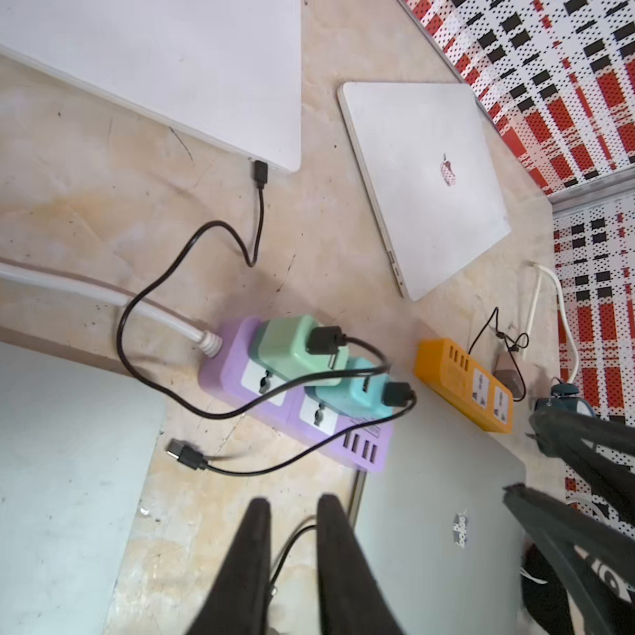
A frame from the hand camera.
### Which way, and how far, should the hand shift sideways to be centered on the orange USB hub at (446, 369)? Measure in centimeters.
right by 15.6 cm

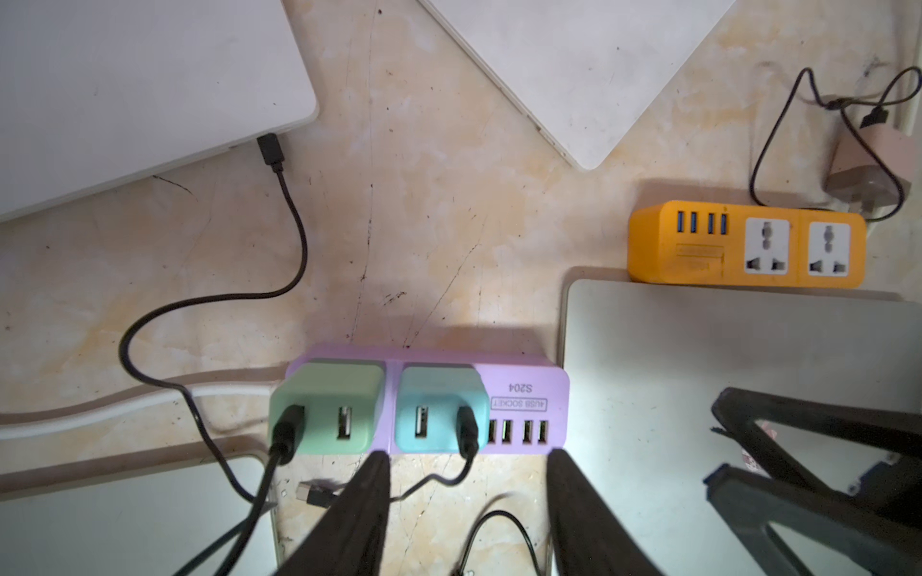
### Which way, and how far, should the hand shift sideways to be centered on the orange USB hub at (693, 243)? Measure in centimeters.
right by 14.3 cm

